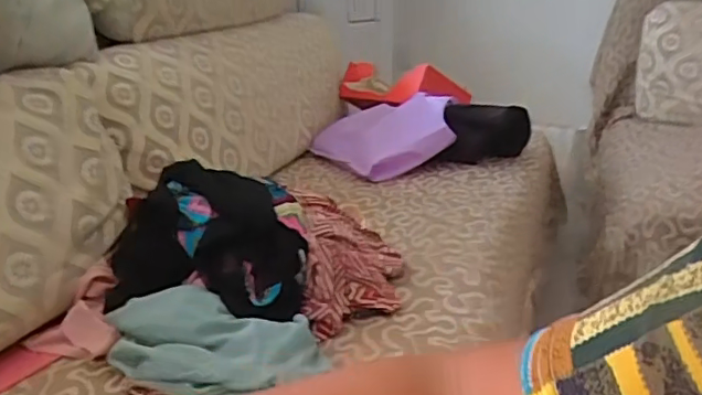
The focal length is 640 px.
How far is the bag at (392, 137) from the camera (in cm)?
121.1
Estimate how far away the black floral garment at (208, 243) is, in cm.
77.1
